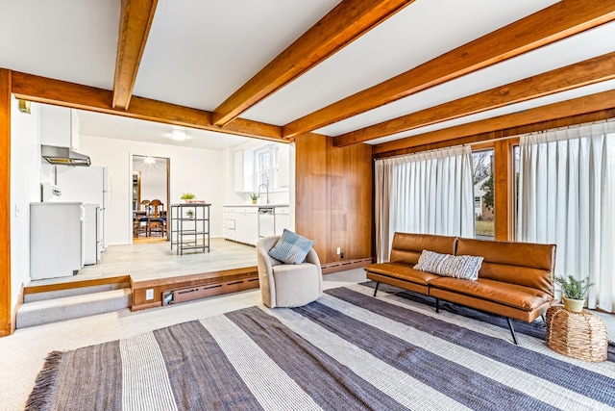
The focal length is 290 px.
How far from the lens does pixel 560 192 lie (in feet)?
11.5

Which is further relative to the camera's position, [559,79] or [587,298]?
[587,298]

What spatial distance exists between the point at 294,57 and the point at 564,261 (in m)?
3.84

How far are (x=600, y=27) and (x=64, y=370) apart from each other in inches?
169

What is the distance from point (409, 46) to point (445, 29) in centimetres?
29

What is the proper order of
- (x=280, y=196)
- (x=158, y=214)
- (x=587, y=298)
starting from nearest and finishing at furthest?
(x=587, y=298) → (x=280, y=196) → (x=158, y=214)

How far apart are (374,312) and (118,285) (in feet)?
10.2

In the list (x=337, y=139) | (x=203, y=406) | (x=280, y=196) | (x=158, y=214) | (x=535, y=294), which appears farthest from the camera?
(x=158, y=214)

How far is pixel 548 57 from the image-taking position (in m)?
2.41

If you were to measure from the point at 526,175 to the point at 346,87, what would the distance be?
2.66 metres

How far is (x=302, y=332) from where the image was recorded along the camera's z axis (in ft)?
9.01

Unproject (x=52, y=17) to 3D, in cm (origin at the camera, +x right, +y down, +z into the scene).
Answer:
(-173, -127, 197)

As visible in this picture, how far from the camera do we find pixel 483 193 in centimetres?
445

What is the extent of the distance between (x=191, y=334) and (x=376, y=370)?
65.9 inches

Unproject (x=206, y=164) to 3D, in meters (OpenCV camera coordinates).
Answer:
(-2.73, -1.11, 7.88)

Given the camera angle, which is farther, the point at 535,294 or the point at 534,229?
the point at 534,229

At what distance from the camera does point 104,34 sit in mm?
2170

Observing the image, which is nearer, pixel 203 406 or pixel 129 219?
pixel 203 406

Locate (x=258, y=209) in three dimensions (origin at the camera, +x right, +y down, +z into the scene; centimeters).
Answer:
(-101, 8, 596)

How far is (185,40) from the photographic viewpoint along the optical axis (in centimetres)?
224

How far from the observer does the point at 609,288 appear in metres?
3.20

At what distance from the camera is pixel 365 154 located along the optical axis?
5.83 meters

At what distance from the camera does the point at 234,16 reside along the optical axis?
1.94 metres
